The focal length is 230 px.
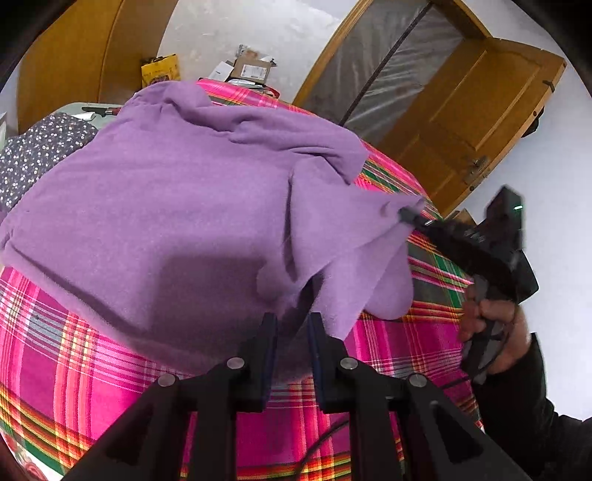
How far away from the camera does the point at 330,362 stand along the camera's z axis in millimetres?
83

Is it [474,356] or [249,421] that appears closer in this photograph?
[249,421]

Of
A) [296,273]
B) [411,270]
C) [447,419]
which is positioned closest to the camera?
[447,419]

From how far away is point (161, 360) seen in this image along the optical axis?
4.16 inches

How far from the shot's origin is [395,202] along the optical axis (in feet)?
0.806

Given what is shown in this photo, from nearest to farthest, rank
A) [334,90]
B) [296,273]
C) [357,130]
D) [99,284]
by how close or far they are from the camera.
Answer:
[99,284]
[296,273]
[334,90]
[357,130]

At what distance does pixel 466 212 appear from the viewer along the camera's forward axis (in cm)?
98.0

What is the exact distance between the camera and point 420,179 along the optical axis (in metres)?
1.106

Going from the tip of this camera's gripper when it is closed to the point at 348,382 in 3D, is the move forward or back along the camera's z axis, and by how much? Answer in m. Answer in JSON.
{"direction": "back", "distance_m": 0.059}

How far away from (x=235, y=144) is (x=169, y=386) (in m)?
0.272

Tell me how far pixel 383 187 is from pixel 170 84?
17.33 inches

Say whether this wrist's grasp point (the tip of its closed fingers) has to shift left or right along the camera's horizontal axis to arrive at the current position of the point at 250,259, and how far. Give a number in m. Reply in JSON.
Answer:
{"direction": "left", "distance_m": 0.032}

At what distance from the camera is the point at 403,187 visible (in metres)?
0.520

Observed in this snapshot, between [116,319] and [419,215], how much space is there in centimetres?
29.1

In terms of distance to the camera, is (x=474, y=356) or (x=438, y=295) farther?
(x=438, y=295)

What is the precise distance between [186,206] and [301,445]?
0.192m

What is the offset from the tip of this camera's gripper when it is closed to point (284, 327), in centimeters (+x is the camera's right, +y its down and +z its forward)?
(-0.6, 1.1, 1.8)

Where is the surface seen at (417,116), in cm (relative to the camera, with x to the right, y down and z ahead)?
(89.5, -104.1, 123.0)

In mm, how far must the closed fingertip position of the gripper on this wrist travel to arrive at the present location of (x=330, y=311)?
31

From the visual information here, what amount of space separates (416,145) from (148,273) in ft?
5.210

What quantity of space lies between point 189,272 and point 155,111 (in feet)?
0.812

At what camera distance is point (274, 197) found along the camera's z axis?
206mm

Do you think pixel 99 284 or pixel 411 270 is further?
pixel 411 270

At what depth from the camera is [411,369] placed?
0.187 m

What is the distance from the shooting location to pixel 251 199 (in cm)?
19.5

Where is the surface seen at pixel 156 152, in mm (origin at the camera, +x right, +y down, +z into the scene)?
(-141, -110, 182)

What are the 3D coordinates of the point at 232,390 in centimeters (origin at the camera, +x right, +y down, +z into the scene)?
(-2.1, 4.5, 6.6)
